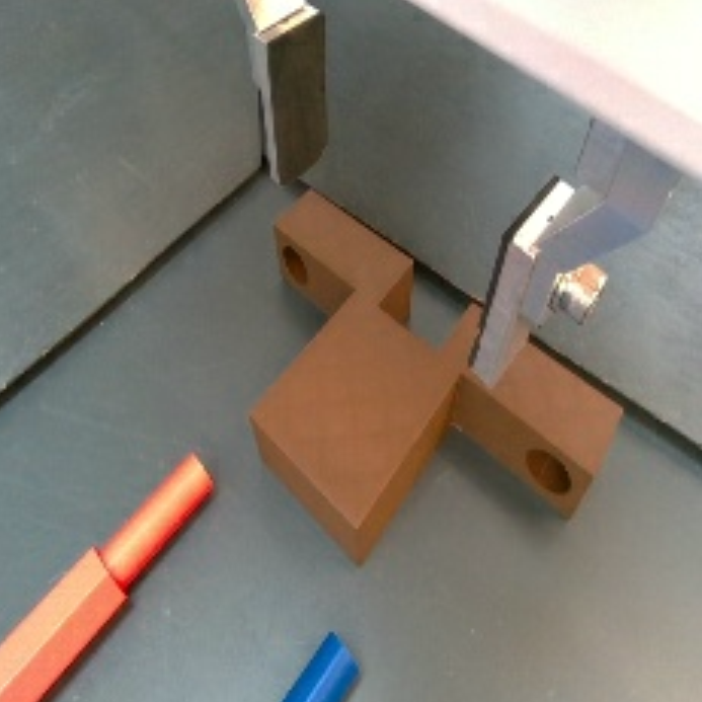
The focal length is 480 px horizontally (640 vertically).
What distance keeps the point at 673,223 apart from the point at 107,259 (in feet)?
0.947

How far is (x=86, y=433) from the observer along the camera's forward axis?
233 mm

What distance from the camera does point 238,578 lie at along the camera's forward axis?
196 millimetres

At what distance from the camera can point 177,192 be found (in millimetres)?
291

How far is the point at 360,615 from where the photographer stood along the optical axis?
188mm

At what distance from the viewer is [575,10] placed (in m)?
0.063

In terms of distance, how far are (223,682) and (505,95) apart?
0.244 metres

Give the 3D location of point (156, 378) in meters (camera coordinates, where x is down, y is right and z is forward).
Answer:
(0.011, -0.101, 0.248)

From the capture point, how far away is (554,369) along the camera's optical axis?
20.5 centimetres

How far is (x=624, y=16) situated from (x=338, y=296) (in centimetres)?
19.0

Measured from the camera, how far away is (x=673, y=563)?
0.193m

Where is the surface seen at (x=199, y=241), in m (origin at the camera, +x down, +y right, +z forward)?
(-0.052, -0.096, 0.299)

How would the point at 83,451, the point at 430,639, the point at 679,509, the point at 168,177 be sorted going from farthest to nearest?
1. the point at 168,177
2. the point at 83,451
3. the point at 679,509
4. the point at 430,639

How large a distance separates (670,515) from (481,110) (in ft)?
0.568

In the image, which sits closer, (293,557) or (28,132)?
(293,557)

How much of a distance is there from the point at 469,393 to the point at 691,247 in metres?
0.112

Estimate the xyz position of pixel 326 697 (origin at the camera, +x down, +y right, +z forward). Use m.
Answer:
(0.087, -0.008, 0.160)

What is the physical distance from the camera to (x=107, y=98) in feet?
0.880

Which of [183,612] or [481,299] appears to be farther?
[481,299]

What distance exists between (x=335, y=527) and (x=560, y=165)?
172 millimetres

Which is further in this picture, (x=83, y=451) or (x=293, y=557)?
(x=83, y=451)

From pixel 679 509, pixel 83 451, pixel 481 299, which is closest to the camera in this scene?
pixel 679 509

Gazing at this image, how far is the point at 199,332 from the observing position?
0.262m
